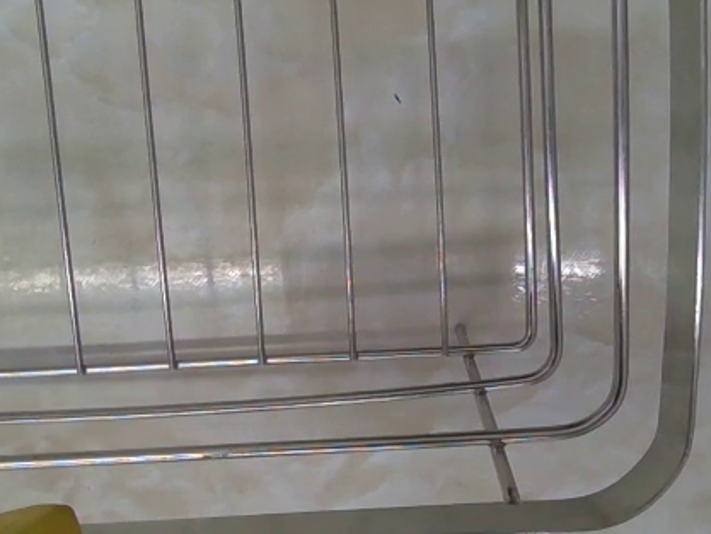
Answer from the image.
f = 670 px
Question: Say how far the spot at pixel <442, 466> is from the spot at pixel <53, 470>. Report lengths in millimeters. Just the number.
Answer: 145

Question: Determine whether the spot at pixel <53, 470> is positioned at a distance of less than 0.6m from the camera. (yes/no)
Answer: Yes

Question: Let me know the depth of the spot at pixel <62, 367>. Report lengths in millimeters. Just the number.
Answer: 251

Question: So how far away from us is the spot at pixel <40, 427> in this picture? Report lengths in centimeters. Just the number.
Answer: 25.4

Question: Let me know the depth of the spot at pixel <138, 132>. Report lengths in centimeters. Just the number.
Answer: 24.1

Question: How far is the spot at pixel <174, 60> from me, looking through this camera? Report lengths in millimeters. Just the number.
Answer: 238

